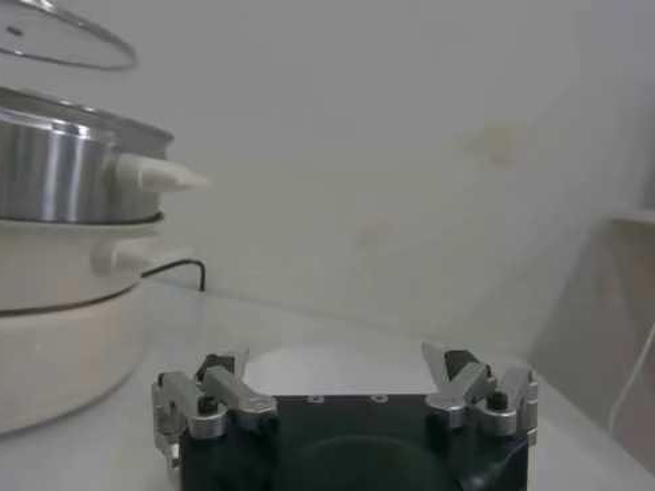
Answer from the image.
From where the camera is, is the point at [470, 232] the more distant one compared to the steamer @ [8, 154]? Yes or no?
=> Yes
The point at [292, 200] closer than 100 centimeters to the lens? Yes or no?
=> Yes
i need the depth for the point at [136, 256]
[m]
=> 0.307 meters
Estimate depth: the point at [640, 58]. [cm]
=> 65.9 centimeters
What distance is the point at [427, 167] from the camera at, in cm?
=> 68.0 centimeters
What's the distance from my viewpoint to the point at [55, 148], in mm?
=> 264 millimeters
